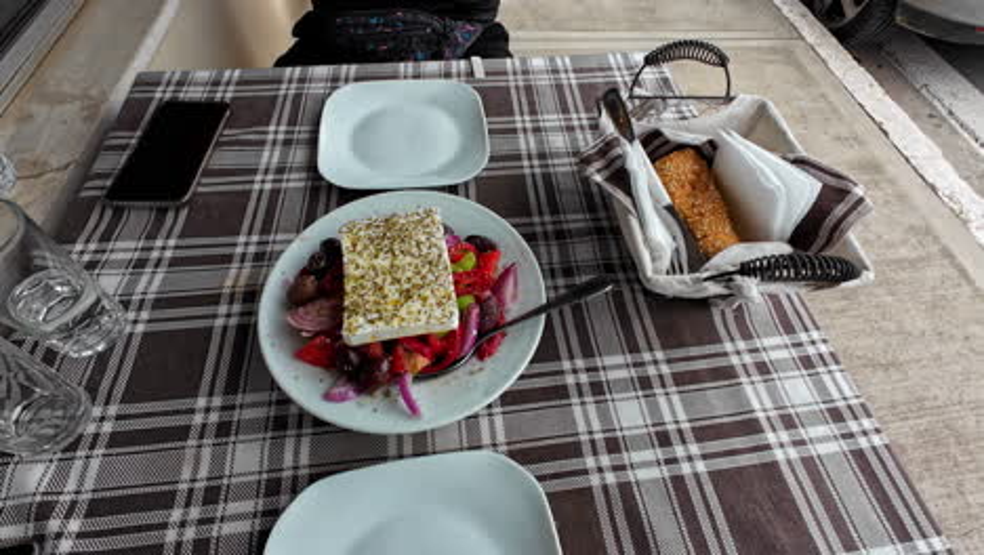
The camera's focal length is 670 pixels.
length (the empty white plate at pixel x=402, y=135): 18.4cm
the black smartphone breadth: 7.4cm
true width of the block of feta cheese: 8.9cm
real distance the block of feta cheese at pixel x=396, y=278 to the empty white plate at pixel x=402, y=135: 23.5cm
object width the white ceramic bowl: 22.3cm
